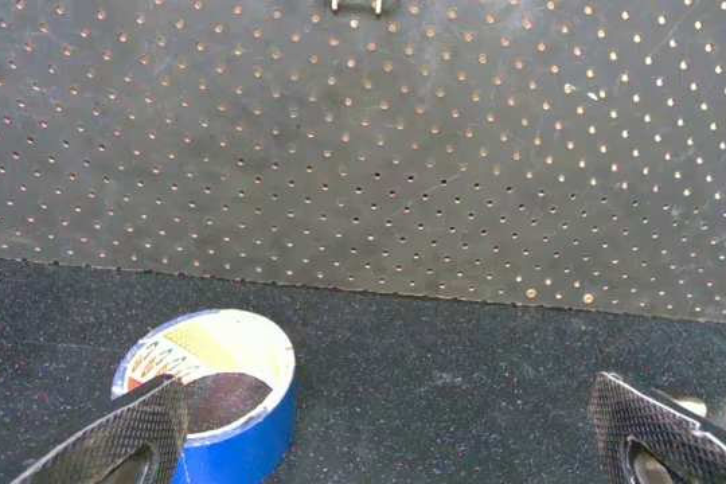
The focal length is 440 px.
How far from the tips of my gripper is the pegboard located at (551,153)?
27.7 centimeters
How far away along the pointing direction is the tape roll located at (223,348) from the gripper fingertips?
13.9 centimeters
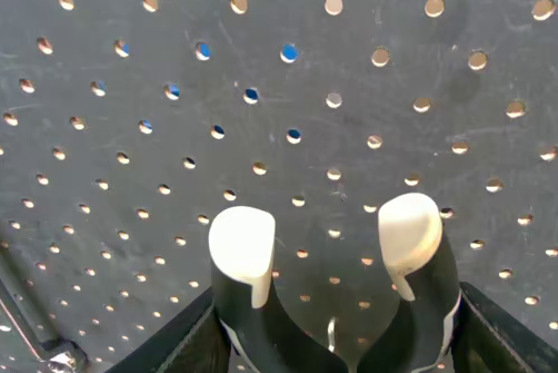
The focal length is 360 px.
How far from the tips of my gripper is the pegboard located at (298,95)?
6.2 centimeters
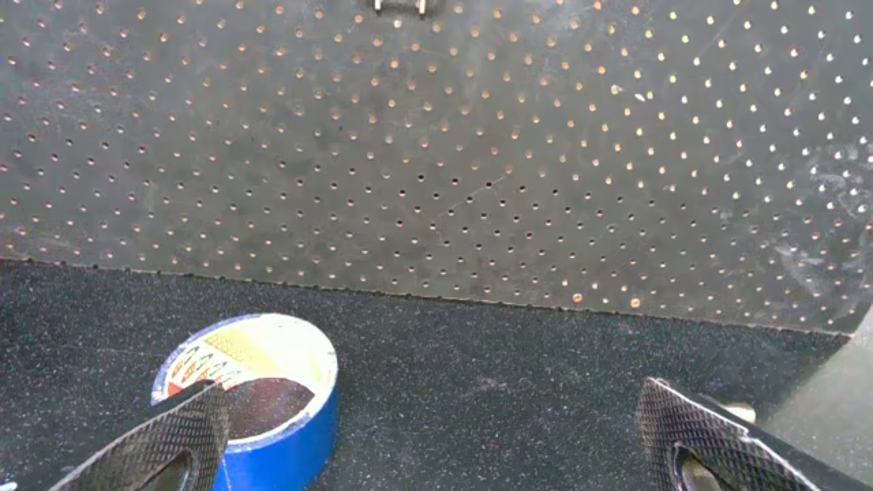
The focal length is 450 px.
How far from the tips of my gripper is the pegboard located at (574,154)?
27.0 centimeters
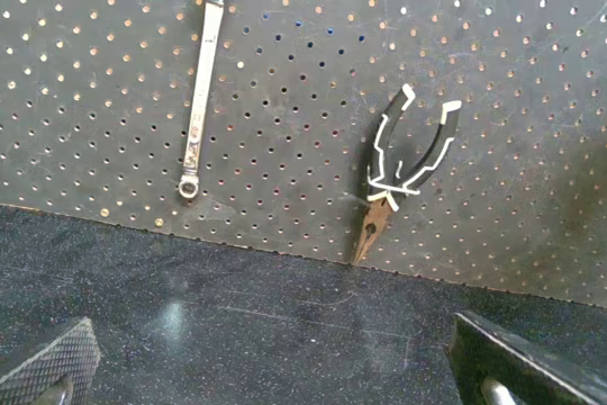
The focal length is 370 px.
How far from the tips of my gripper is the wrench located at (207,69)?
24.3 centimeters
